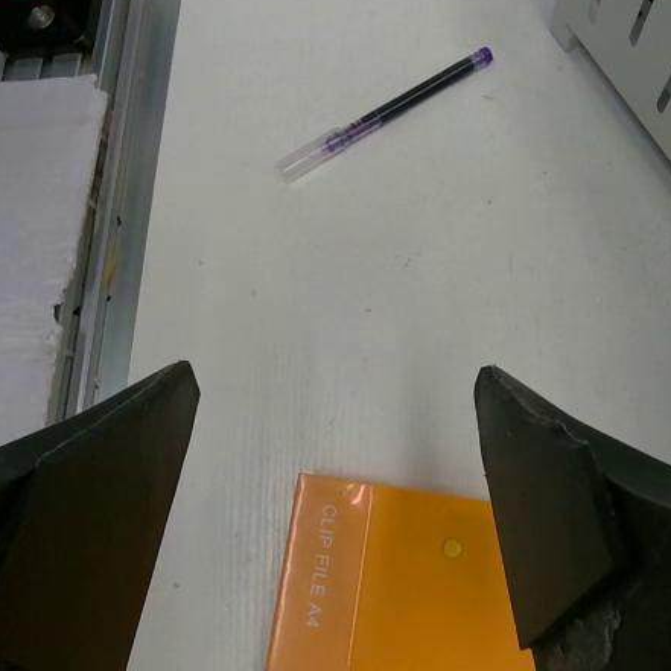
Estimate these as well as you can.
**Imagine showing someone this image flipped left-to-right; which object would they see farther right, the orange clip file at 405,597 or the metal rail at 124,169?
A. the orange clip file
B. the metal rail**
B. the metal rail

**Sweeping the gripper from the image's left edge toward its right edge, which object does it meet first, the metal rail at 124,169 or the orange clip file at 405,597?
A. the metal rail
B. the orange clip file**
A. the metal rail

